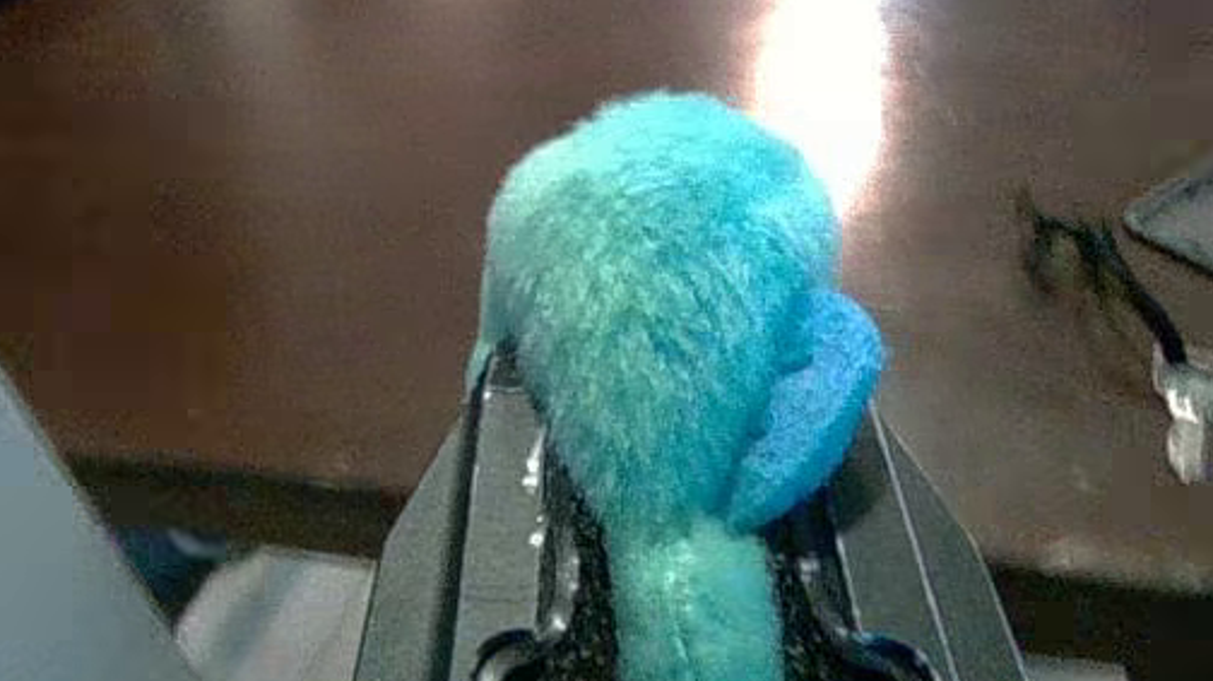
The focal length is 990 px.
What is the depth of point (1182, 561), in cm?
24.3
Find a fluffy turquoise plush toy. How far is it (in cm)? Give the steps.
Position in the image: (696, 362)
Edges: (580, 491), (873, 382)
Size in pixels = sqrt((873 - 580)**2 + (491 - 382)**2) = 313 px
True size ~ 2.4 cm
Depth = focal length * true size / size in pixels = 990 * 2.4 / 313 = 7.6 cm
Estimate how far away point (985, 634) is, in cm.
6.6
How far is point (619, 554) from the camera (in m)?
0.071
